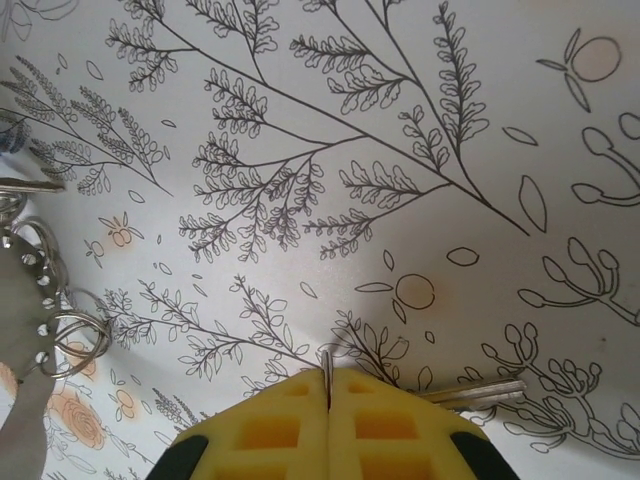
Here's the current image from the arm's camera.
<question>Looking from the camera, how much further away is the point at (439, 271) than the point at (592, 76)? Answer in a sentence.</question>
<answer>Relative to the camera, the point at (439, 271) is deeper than the point at (592, 76) by 21 millimeters.</answer>
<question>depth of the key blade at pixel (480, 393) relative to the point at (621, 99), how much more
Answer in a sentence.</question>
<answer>Measured from the camera, the key blade at pixel (480, 393) sits behind the point at (621, 99) by 26 millimeters.</answer>
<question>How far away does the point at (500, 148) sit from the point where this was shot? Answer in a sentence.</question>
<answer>From where the picture was taken, the point at (500, 148) is about 74 millimeters away.</answer>
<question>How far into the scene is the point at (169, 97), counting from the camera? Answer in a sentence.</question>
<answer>The point at (169, 97) lies at roughly 102 millimeters from the camera.</answer>
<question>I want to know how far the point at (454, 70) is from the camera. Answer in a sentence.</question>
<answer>The camera's distance to the point at (454, 70) comes out to 73 millimeters.</answer>
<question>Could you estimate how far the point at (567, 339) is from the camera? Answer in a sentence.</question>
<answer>The estimated depth of the point at (567, 339) from the camera is 79 millimeters.</answer>
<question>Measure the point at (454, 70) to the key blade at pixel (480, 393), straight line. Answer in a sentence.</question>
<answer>In the real scene, the point at (454, 70) and the key blade at pixel (480, 393) are separated by 71 millimeters, point to point.</answer>
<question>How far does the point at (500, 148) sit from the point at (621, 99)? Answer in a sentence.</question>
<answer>The straight-line distance between the point at (621, 99) and the point at (500, 148) is 20 millimeters.</answer>
